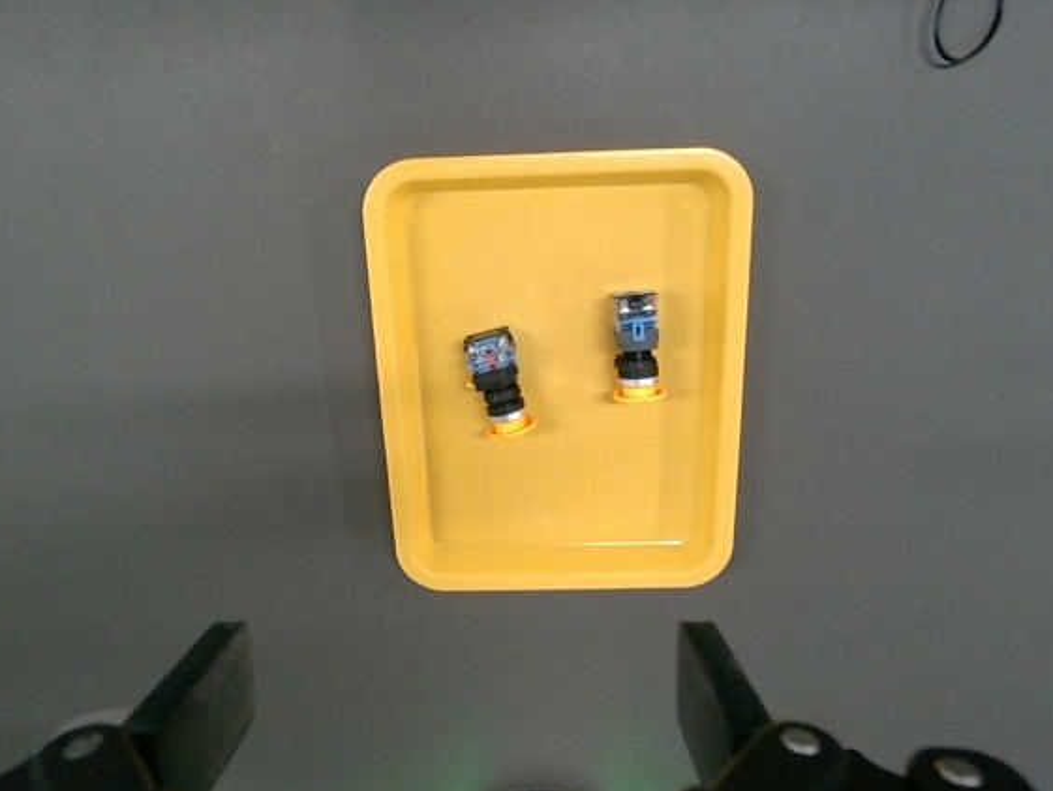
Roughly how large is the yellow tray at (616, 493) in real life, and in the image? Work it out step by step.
True span ≈ 33.2 cm
Edges: (556, 155), (571, 587)
Span in pixels = √((571 − 556)² + (587 − 155)²) = 432 px
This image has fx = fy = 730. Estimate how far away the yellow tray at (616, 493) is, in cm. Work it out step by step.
Distance = focal length × true span ÷ span in pixels = 730 × 33.2 ÷ 432 = 56.1 cm
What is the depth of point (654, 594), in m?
0.611
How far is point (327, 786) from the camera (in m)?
0.691
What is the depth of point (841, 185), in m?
0.506
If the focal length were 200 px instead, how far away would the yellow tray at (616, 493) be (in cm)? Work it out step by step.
Distance = focal length × true span ÷ span in pixels = 200 × 33.2 ÷ 432 = 15.4 cm
